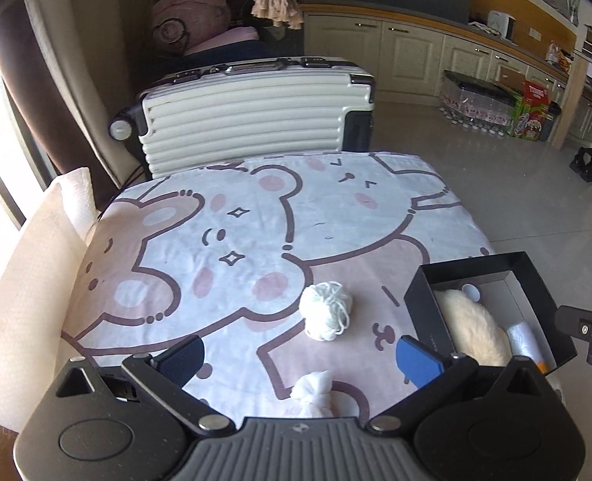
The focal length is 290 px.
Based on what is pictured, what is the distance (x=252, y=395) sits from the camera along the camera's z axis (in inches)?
11.17

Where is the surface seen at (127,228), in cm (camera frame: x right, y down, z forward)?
(-31.9, -3.0, 48.6)

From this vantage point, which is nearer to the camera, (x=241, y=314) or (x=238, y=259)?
(x=241, y=314)

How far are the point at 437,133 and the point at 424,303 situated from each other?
1.137m

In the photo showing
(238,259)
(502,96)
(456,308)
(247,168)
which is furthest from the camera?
(502,96)

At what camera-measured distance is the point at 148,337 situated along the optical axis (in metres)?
0.333

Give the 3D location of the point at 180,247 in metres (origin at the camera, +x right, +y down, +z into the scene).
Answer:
(-0.186, 0.009, 0.441)

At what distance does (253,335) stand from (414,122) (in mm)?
1280

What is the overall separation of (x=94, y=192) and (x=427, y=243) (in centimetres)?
67.7

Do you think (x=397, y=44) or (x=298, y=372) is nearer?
(x=298, y=372)

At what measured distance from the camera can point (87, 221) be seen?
48.4cm

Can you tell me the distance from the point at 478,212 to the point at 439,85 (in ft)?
3.154

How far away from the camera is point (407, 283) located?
38.2 centimetres

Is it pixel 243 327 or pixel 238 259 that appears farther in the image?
pixel 238 259

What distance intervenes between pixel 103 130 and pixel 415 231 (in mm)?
618

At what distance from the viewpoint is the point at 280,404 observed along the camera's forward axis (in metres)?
0.276

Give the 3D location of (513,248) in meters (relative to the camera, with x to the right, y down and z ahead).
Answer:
(0.627, 0.007, 0.668)

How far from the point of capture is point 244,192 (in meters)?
0.528

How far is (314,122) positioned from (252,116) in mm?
128

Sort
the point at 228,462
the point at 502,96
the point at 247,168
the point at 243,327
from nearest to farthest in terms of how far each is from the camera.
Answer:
1. the point at 228,462
2. the point at 243,327
3. the point at 247,168
4. the point at 502,96

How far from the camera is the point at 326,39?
1112 mm

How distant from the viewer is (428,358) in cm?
9.8

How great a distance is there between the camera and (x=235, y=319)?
351mm
